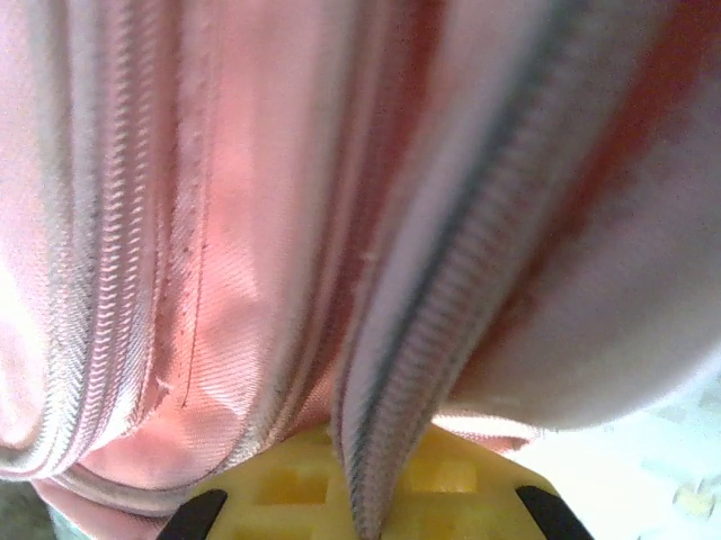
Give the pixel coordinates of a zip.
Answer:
(451, 270)

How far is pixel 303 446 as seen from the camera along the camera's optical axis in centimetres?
7.6

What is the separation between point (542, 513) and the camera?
5.6cm

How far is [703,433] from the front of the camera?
112 mm

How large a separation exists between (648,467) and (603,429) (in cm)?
1.4

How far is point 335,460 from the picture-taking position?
0.071m

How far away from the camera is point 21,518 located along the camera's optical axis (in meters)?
0.579

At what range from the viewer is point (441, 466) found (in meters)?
0.071

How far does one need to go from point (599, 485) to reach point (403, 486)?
9.7 centimetres

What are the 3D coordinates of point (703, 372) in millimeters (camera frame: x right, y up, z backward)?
(85, -26, -109)

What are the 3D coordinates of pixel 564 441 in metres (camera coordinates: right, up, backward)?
(0.062, -0.053, -0.134)

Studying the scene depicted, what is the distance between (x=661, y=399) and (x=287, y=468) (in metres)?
0.103

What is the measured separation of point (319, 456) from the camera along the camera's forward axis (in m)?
0.073

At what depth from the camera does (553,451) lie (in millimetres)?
137

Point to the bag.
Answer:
[225, 226]
